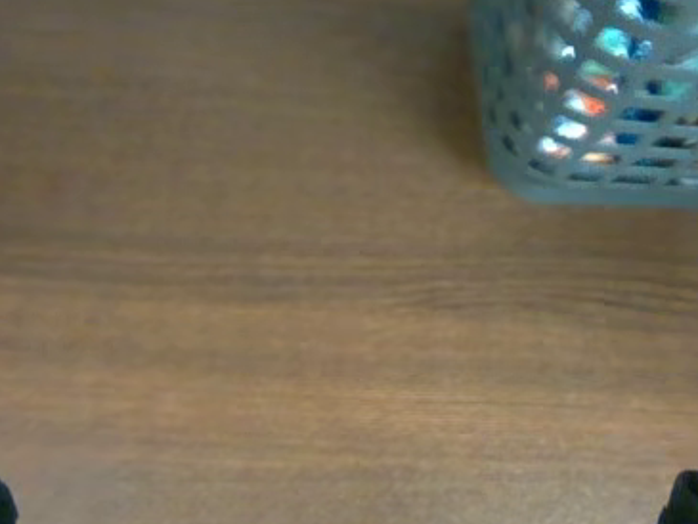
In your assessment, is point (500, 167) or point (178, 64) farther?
point (178, 64)

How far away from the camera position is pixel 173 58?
0.470m

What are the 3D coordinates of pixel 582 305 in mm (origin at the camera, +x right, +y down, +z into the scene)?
(157, 29, 412)

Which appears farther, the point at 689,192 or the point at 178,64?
the point at 178,64

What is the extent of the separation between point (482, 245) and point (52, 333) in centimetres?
27.8

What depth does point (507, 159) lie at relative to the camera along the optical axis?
421 mm

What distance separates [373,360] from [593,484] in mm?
150

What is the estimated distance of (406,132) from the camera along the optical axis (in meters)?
0.460

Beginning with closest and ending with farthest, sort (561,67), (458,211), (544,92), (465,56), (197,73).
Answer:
1. (561,67)
2. (544,92)
3. (458,211)
4. (197,73)
5. (465,56)

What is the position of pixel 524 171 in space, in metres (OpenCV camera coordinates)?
(0.116, -0.059, 0.409)

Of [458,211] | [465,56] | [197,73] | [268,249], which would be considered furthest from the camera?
[465,56]

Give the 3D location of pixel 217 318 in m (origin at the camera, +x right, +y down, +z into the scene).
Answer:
(-0.081, 0.035, 0.382)

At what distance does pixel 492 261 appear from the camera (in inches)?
16.55

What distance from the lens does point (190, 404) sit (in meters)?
0.357

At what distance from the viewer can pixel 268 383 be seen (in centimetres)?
36.8

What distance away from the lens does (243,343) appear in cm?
37.7

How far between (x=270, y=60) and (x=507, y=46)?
18.8 centimetres

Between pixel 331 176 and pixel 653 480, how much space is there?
28.3cm

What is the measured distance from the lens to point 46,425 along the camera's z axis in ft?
1.129

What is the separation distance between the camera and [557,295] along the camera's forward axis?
41.3cm

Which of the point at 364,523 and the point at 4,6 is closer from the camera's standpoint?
the point at 364,523

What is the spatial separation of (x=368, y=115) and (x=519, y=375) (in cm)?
21.6

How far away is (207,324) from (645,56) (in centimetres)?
27.7
